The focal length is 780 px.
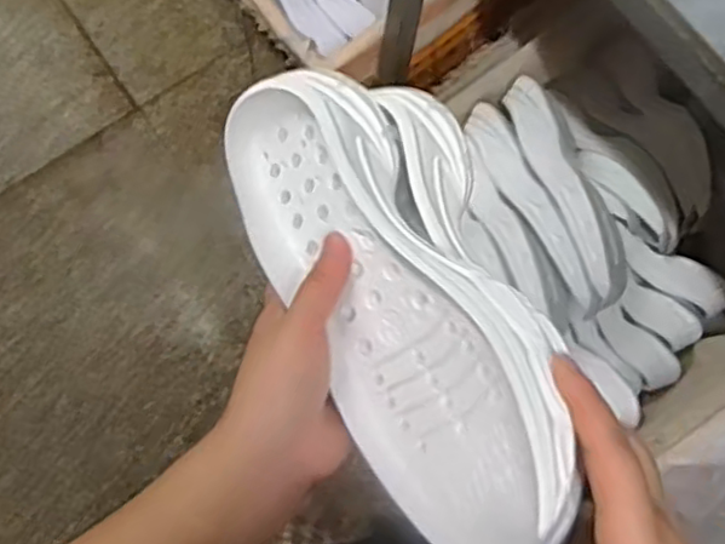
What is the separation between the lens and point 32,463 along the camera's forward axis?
1.360 m

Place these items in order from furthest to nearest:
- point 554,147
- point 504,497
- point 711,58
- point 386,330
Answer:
point 554,147
point 711,58
point 386,330
point 504,497

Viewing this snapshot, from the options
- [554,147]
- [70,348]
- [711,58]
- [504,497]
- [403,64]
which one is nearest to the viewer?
[504,497]

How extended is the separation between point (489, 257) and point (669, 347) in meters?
0.302

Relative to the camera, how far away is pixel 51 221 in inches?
57.59

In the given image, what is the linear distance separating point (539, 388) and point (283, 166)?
0.632 ft

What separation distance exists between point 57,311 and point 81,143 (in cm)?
33.9

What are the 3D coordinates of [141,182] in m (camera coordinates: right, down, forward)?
(-0.431, -0.175, 1.490)

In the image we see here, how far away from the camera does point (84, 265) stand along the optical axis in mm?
1450

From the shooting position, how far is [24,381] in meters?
1.394

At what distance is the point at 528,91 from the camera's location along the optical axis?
0.917 m

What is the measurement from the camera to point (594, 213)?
2.729 ft

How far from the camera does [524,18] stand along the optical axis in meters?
1.057

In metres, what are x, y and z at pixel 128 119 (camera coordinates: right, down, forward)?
(-0.467, -0.305, 1.524)

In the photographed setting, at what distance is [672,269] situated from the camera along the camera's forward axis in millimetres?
992

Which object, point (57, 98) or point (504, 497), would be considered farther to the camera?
point (57, 98)

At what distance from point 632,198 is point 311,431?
2.266 feet

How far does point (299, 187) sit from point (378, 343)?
98 millimetres

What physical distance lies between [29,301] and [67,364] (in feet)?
0.490

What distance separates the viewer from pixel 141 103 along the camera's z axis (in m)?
1.529

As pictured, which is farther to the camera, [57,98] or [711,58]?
[57,98]

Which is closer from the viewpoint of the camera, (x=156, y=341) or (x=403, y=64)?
(x=403, y=64)

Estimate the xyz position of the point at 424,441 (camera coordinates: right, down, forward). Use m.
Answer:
(0.029, 0.080, 0.374)
